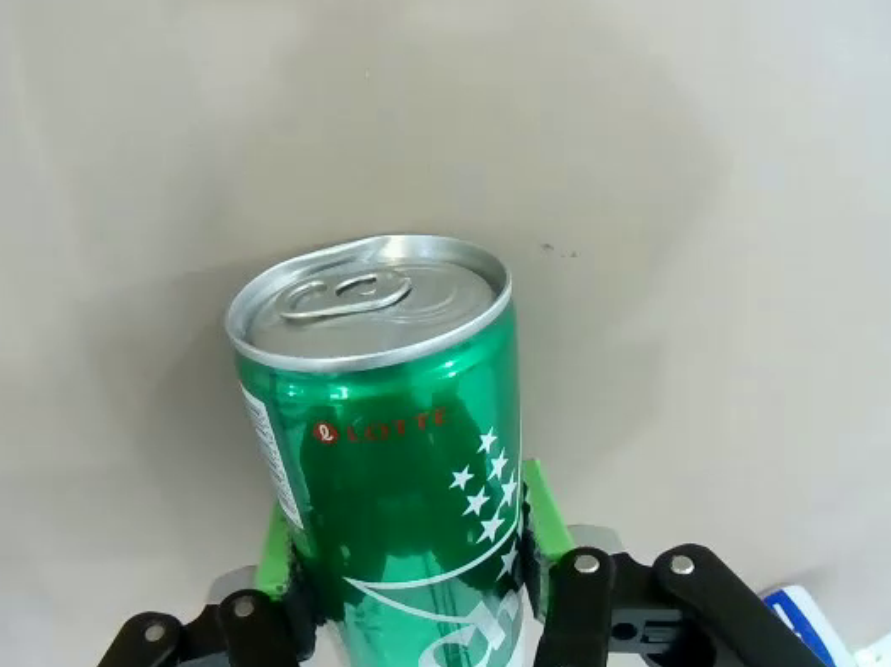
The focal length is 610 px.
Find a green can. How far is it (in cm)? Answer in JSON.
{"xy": [375, 342], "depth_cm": 10.1}
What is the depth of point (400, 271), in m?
0.125
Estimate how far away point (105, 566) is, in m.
0.173
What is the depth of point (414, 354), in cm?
9.9
